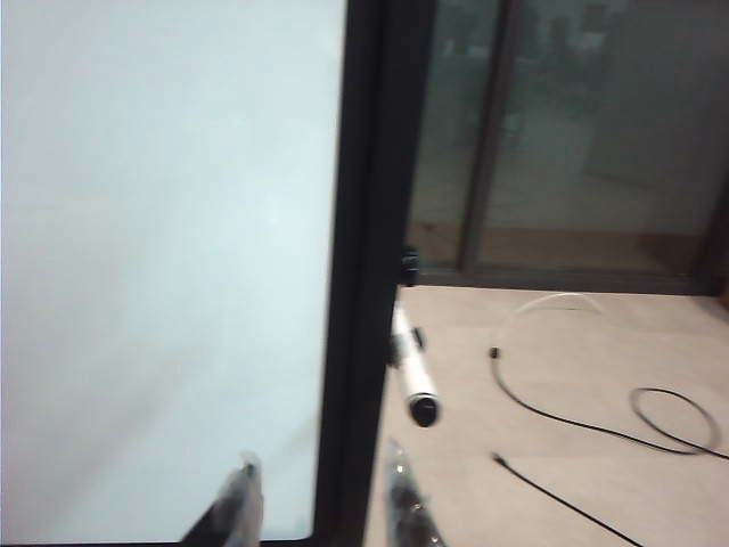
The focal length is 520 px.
So how far away from us is the pen near (412,369) in this picture? No need to be exact. Tell me briefly.
=> Depth: 263 millimetres.
Work out how far left or right the pen near (412,369) is from the claw. No need to be exact. Tell me briefly.
=> From here, 27 millimetres to the right.
